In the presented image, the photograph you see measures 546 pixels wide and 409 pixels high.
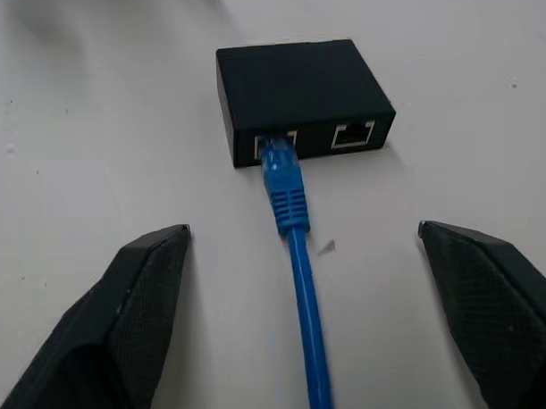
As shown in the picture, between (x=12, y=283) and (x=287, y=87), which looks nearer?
(x=12, y=283)

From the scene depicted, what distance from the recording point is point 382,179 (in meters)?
0.121

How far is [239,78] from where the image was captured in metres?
0.118

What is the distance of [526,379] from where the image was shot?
0.061 meters

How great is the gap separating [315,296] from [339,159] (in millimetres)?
53

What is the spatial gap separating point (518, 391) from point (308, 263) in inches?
1.96

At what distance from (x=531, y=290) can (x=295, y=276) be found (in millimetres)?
50

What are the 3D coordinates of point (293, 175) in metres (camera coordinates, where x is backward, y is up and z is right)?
(-0.104, 0.009, 0.006)

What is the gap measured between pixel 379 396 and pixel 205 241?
6.0 centimetres

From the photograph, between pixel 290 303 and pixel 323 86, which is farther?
pixel 323 86

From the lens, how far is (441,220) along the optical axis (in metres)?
0.112

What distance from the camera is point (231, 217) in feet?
0.356

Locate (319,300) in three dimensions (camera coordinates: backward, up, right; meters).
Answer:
(-0.096, -0.026, 0.013)

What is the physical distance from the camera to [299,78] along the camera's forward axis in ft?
0.393

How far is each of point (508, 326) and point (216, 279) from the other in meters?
0.067

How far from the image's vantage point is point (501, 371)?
0.220 feet

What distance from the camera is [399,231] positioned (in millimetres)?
109

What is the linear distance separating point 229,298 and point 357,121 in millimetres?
68

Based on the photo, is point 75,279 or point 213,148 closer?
point 75,279

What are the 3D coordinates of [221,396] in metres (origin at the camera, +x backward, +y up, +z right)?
(-0.082, -0.045, -0.012)

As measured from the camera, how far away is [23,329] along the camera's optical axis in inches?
3.45
